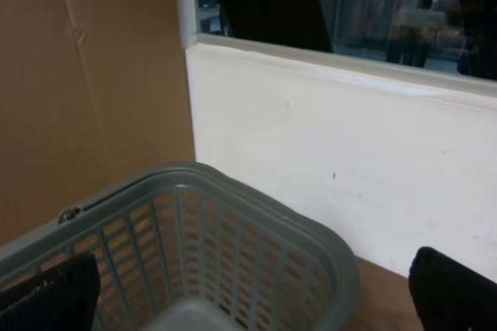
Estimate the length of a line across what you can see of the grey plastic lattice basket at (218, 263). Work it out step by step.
Actual span ≈ 34.2 cm
Edges: (2, 247), (348, 247)
Span in the image = 348 - 2 = 346 px
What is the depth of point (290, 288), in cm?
38.5
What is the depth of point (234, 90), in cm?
68.1
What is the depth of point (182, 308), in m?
0.52
